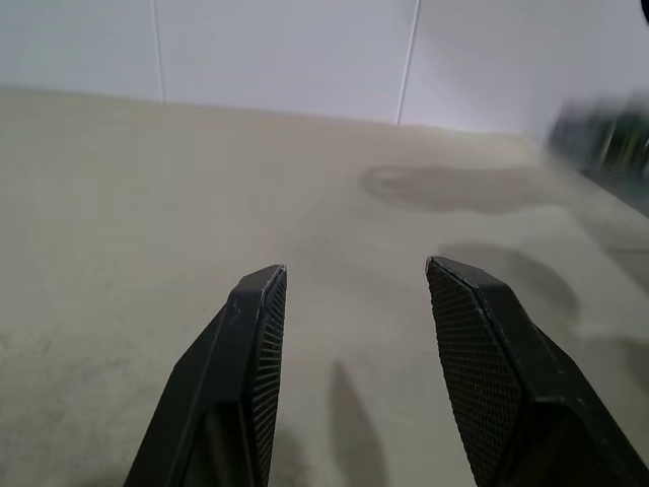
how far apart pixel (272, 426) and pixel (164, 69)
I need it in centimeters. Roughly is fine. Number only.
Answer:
62
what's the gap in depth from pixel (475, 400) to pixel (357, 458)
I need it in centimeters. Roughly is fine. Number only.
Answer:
9
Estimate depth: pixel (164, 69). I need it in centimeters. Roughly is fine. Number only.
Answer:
58
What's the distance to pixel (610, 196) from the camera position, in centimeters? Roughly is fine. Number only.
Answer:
50
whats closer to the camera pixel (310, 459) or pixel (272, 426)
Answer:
pixel (272, 426)
